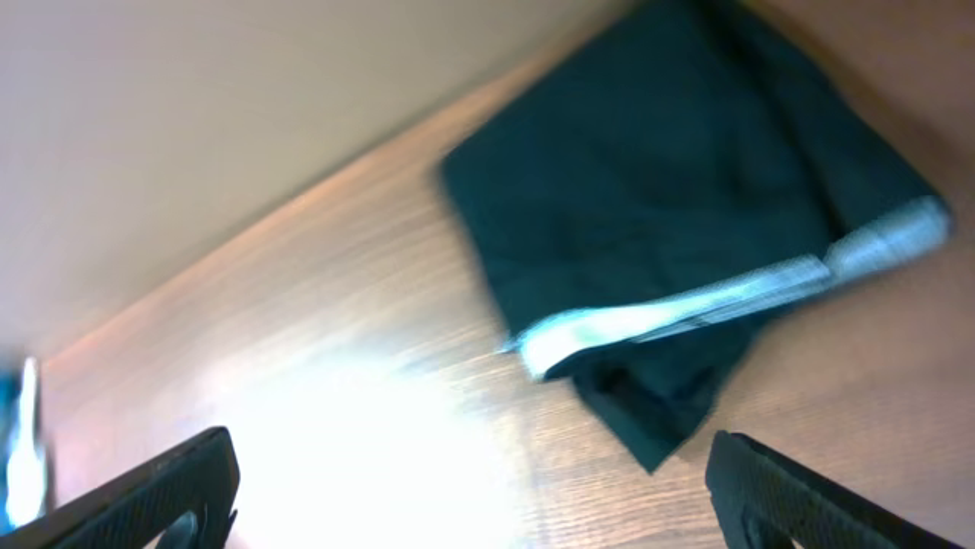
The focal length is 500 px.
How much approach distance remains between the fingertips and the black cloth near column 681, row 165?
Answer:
22.0 cm
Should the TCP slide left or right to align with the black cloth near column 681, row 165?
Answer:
Right
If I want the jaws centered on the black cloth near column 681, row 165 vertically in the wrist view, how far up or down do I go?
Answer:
0.8 cm up
